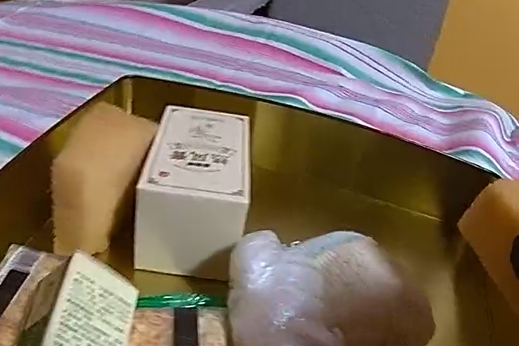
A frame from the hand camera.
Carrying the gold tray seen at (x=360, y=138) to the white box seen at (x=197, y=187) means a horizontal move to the left in the frame.
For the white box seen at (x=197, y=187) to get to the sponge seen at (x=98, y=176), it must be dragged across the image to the left.
